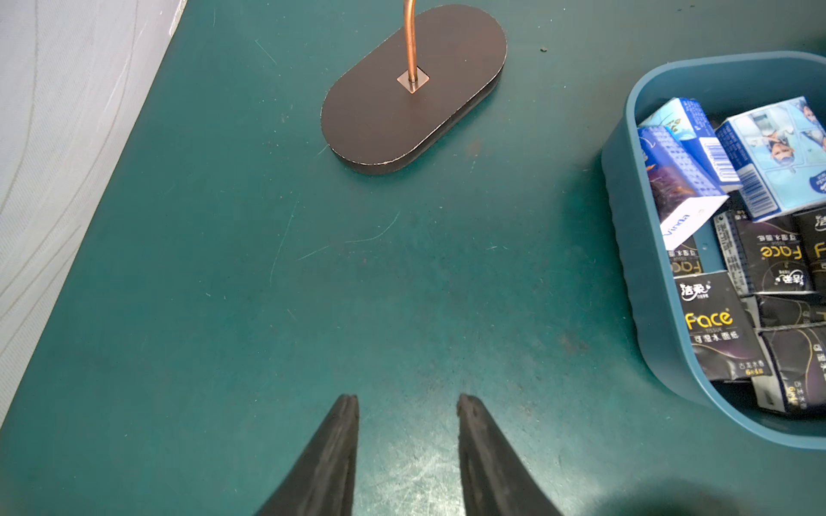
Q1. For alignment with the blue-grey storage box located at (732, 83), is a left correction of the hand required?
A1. No

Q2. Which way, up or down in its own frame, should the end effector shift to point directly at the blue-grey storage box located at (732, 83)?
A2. It's up in the gripper's frame.

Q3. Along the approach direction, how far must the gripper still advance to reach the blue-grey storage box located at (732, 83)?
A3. Still 19.1 cm.

